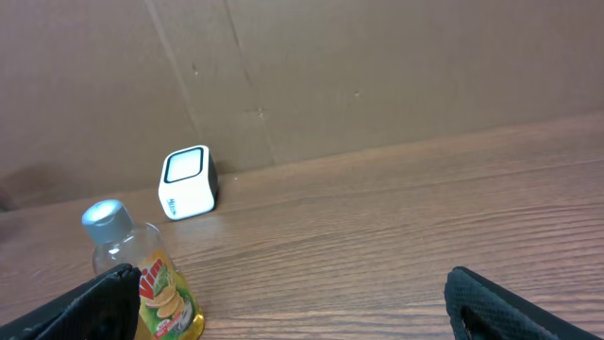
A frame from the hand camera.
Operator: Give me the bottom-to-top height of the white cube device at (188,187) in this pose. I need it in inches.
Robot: 3.4
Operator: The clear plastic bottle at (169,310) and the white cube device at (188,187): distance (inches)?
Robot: 10.6
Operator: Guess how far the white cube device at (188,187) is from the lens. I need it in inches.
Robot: 20.4
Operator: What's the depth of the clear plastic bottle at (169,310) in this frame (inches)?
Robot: 11.0
